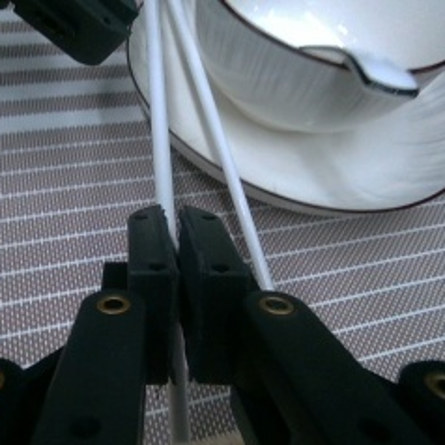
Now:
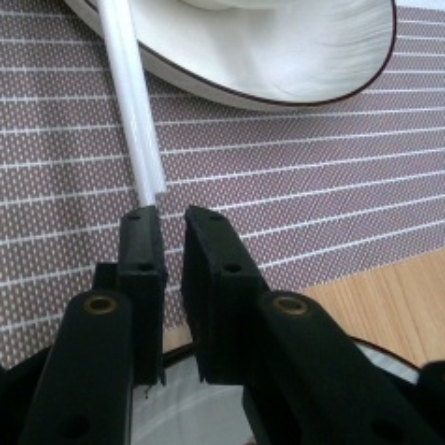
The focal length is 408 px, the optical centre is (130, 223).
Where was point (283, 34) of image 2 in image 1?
[365, 140]
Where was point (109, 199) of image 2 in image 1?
hidden
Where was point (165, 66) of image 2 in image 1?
[261, 194]
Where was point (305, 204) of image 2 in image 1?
[409, 295]
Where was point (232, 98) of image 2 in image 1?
[322, 212]
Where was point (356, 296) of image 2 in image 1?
out of view
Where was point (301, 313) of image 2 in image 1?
on the gripper
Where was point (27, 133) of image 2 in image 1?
hidden
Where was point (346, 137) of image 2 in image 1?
out of view
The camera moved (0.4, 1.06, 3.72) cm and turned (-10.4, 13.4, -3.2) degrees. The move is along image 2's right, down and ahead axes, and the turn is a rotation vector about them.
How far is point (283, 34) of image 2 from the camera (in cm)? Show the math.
In image 1: (365, 140)
Lens distortion: small
With the camera's turn undone = (365, 140) rotated by (10.4, -13.4, 3.2) degrees = (265, 82)
Parallax in y = 82 - 34 = 48 px
Pixels from centre = 82 - 223 = -141 px
Depth = (focal length * move down - pixels from centre * move ahead) / parallax = (408 * 1.06 - (-141) * 3.72) / 48 = (432.48 - (-524.52)) / 48 = 957 / 48 = 19.9 cm
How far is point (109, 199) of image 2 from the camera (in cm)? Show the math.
In image 1: hidden, so can't triangulate
Depth: about 14.3 cm
